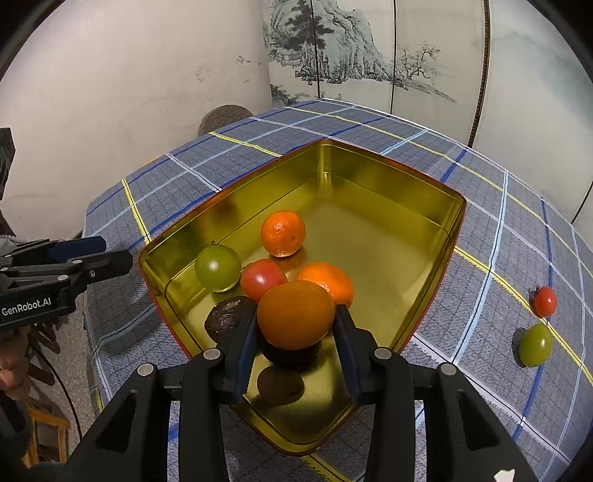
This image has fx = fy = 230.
Operator: Tell me how far into the scene pixel (152, 385) sits, measured from the camera. Reply in plain English.
Robot: About 5.6cm from the camera.
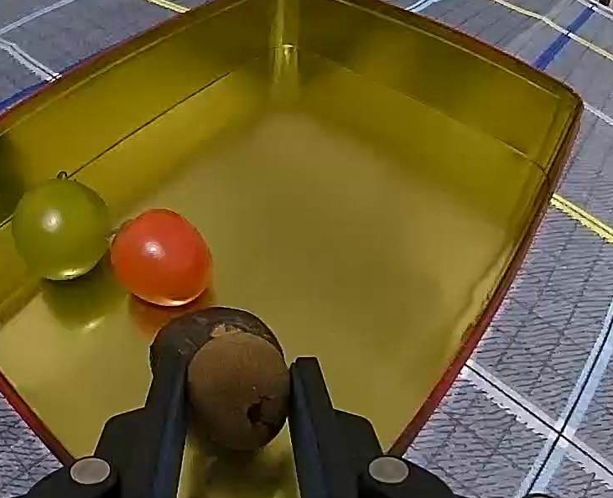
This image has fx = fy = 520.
Operator: Tell me how far into the scene pixel (357, 474) sits, measured from the camera. Reply in plain English.
Robot: About 7.7cm from the camera.
